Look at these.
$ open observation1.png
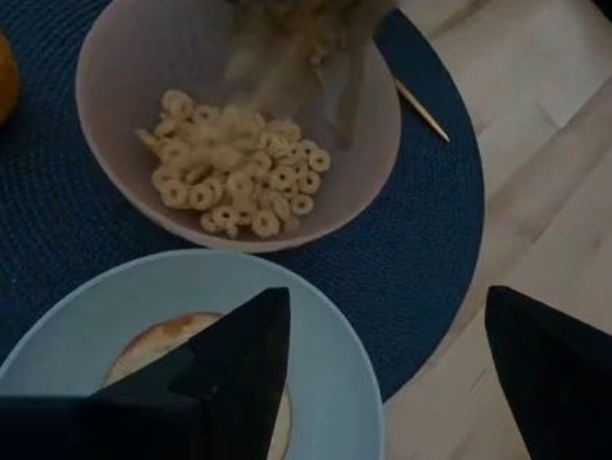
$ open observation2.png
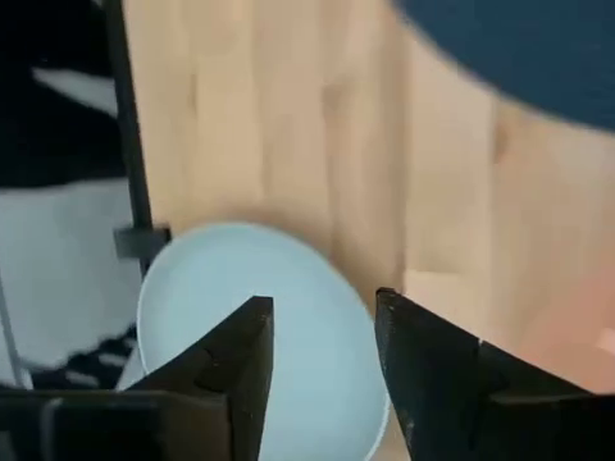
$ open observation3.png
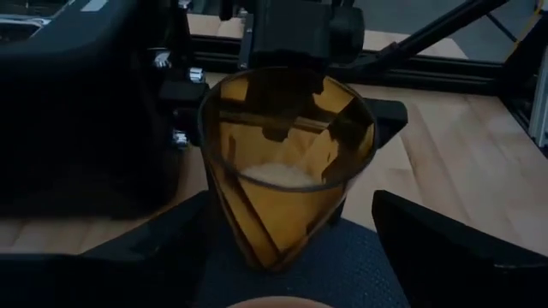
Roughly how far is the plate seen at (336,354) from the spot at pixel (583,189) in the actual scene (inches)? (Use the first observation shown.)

around 10.8 inches

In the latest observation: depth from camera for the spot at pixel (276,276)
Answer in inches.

around 9.4 inches

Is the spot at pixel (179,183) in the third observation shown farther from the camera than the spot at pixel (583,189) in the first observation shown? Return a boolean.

false

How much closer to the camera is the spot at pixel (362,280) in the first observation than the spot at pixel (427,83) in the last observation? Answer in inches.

4.8 inches

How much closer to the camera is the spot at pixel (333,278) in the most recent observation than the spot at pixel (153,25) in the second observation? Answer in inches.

1.5 inches

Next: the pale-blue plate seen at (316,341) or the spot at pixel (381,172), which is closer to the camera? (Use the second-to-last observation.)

the spot at pixel (381,172)

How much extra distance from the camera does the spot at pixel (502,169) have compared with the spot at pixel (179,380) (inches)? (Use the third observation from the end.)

around 12.1 inches

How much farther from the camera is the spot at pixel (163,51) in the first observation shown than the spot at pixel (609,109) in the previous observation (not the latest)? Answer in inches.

3.5 inches

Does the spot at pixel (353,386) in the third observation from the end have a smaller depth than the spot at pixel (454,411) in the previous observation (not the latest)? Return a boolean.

false

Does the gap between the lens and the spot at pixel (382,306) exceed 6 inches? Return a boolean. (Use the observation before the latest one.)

false

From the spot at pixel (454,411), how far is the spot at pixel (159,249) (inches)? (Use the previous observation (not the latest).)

around 11.3 inches

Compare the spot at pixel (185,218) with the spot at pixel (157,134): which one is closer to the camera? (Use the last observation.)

the spot at pixel (185,218)

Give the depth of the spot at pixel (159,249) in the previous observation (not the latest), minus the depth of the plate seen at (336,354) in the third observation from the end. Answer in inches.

1.7 inches

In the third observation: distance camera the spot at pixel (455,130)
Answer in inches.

around 15.2 inches

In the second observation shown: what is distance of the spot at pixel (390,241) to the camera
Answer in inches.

around 9.9 inches

